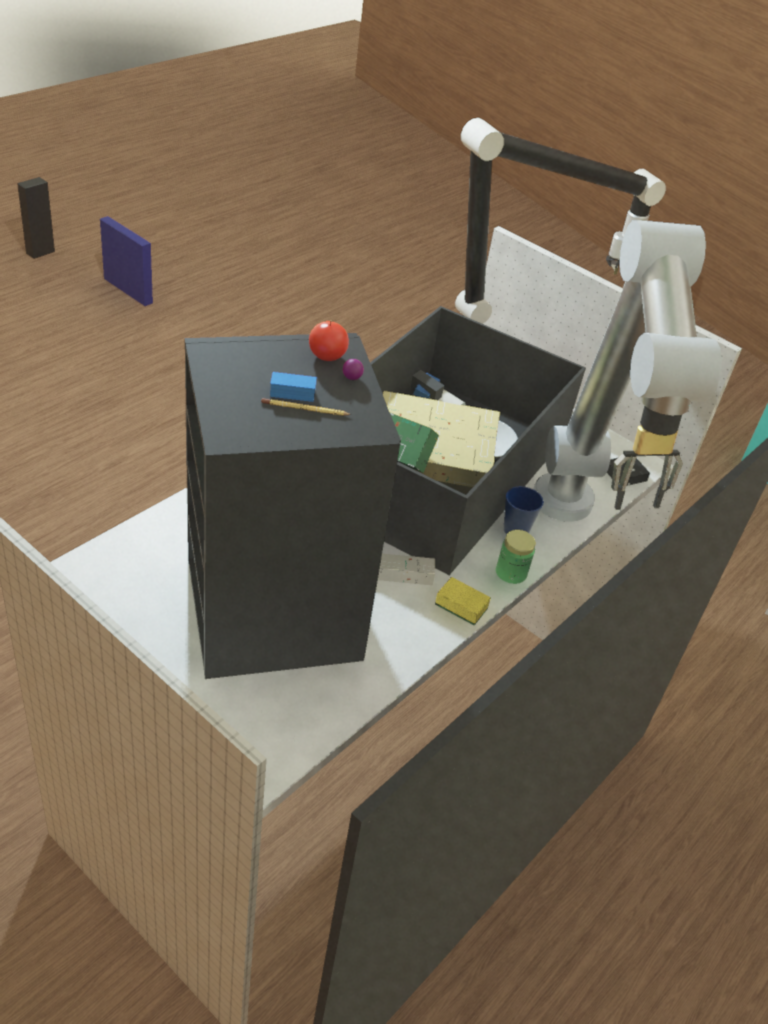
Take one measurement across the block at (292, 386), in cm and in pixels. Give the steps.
True span ≈ 6.9 cm
Endpoints: (271, 384), (314, 389)
Span in the image = √((314 - 271)² + (389 - 384)²) = 43 px
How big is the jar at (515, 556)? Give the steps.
True span ≈ 11.3 cm
Endpoints: (508, 582), (523, 531)
Span in the image = √((523 - 508)² + (582 - 531)²) = 53 px
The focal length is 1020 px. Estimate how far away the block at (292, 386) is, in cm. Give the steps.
Distance from the camera = focal length · true span / span in the image = 1020 · 6.9 / 43 = 163.7 cm
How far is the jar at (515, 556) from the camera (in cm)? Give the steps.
Distance from the camera = focal length · true span / span in the image = 1020 · 11.3 / 53 = 217.5 cm
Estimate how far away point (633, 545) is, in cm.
287.3
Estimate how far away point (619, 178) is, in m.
2.560
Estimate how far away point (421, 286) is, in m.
4.893
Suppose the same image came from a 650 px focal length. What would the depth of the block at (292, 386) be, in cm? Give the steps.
Distance from the camera = focal length · true span / span in the image = 650 · 6.9 / 43 = 104.3 cm
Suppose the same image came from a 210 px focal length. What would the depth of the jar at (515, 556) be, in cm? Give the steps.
Distance from the camera = focal length · true span / span in the image = 210 · 11.3 / 53 = 44.8 cm
